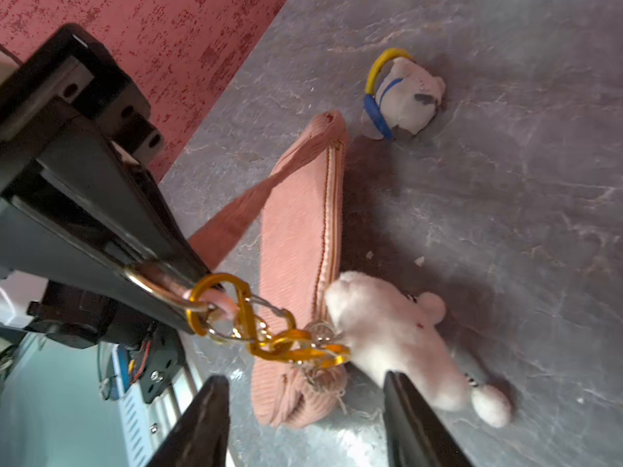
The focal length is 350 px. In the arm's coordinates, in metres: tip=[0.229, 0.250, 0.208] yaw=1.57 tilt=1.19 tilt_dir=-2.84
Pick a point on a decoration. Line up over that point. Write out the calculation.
Decoration: pixel (398, 333)
Spot straight below the gripper: (486, 436)
Gap right in the image ≈ -0.012 m
Gap up in the image ≈ 0.041 m
Image right, in the arm's axes = (cos(yaw), sin(yaw)) = (cos(1.57), sin(1.57)) = (0.001, 1.000)
Image up, in the arm's axes = (-sin(yaw), cos(yaw)) = (-1.000, 0.001)
Move = gap right · image right + gap up · image up = -0.012 · (0.001, 1.000) + 0.041 · (-1.000, 0.001) = (-0.041, -0.012) m
New position = tip + move = (0.229, 0.250) + (-0.041, -0.012) = (0.188, 0.238) m
Distance to move = √((-0.041)² + (-0.012)²) = 0.043 m
Lined up before moving (within 0.02 m)? 0.043 ≥ 0.02, so no
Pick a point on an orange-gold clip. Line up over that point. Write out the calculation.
Orange-gold clip: pixel (224, 305)
Spot straight below the gripper: (486, 436)
Gap right in the image ≈ -0.037 m
Gap up in the image ≈ 0.031 m
Image right, in the arm's axes = (cos(yaw), sin(yaw)) = (cos(1.57), sin(1.57)) = (0.001, 1.000)
Image up, in the arm's axes = (-sin(yaw), cos(yaw)) = (-1.000, 0.001)
Move = gap right · image right + gap up · image up = -0.037 · (0.001, 1.000) + 0.031 · (-1.000, 0.001) = (-0.031, -0.037) m
New position = tip + move = (0.229, 0.250) + (-0.031, -0.037) = (0.198, 0.213) m
Distance to move = √((-0.031)² + (-0.037)²) = 0.048 m
Lined up before moving (within 0.02 m)? 0.048 ≥ 0.02, so no
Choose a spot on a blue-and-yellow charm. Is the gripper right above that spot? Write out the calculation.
Blue-and-yellow charm: pixel (374, 113)
Spot straight below the gripper: (486, 436)
Gap right in the image ≈ -0.024 m
Gap up in the image ≈ 0.251 m
Image right, in the arm's axes = (cos(yaw), sin(yaw)) = (cos(1.57), sin(1.57)) = (0.001, 1.000)
Image up, in the arm's axes = (-sin(yaw), cos(yaw)) = (-1.000, 0.001)
Move = gap right · image right + gap up · image up = -0.024 · (0.001, 1.000) + 0.251 · (-1.000, 0.001) = (-0.251, -0.024) m
New position = tip + move = (0.229, 0.250) + (-0.251, -0.024) = (-0.022, 0.226) m
Distance to move = √((-0.251)² + (-0.024)²) = 0.252 m
Lined up (within 0.02 m)? 0.252 ≥ 0.02, so no
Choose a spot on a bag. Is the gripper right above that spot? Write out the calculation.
Bag: pixel (296, 224)
Spot straight below the gripper: (486, 436)
Gap right in the image ≈ -0.123 m
Gap up in the image ≈ 0.168 m
Image right, in the arm's axes = (cos(yaw), sin(yaw)) = (cos(1.57), sin(1.57)) = (0.001, 1.000)
Image up, in the arm's axes = (-sin(yaw), cos(yaw)) = (-1.000, 0.001)
Move = gap right · image right + gap up · image up = -0.123 · (0.001, 1.000) + 0.168 · (-1.000, 0.001) = (-0.168, -0.123) m
New position = tip + move = (0.229, 0.250) + (-0.168, -0.123) = (0.061, 0.127) m
Distance to move = √((-0.168)² + (-0.123)²) = 0.208 m
Lined up (within 0.02 m)? 0.208 ≥ 0.02, so no
